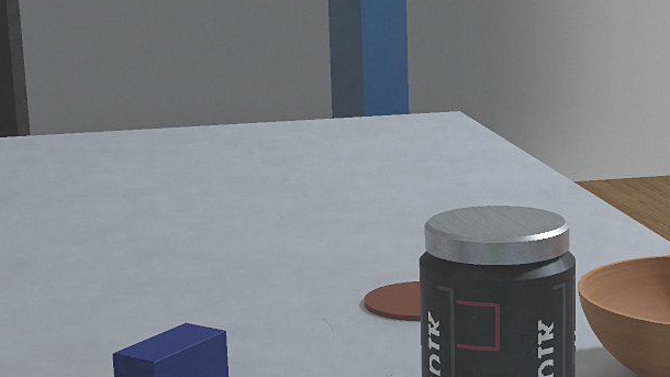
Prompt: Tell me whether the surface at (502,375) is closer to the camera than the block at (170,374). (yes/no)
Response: Yes

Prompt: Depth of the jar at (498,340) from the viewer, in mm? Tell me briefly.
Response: It's roughly 631mm from the lens.

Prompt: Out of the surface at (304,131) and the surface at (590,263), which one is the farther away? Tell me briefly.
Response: I think the surface at (304,131).

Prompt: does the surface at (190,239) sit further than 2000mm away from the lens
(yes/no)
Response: No

